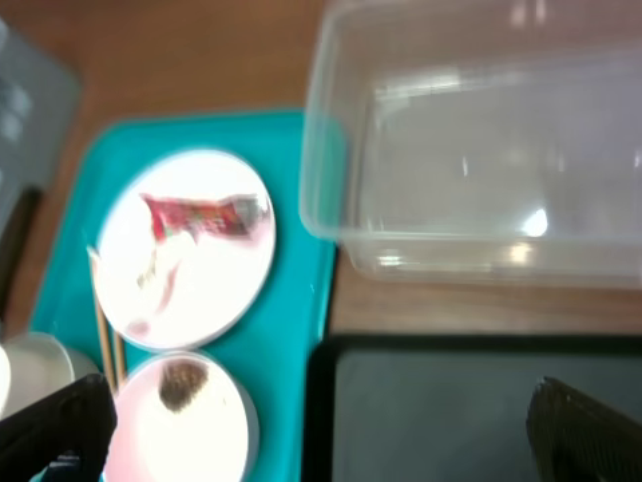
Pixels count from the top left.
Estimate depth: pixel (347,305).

34.8 centimetres.

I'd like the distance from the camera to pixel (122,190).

46.1 centimetres.

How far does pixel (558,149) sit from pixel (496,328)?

14.5 centimetres.

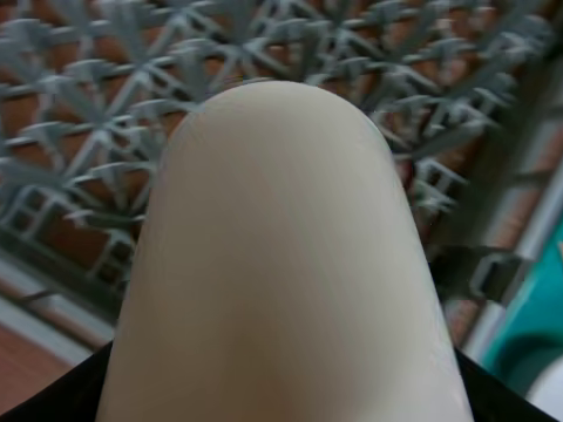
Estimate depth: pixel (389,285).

7.2 centimetres.

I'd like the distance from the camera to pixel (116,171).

28.6 centimetres.

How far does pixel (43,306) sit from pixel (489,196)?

28.7 centimetres.

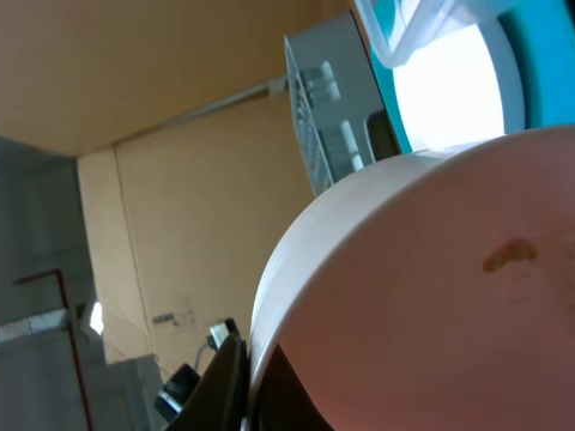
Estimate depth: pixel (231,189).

107.9 centimetres.

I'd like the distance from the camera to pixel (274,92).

107.2 centimetres.

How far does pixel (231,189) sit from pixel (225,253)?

17.9 centimetres.

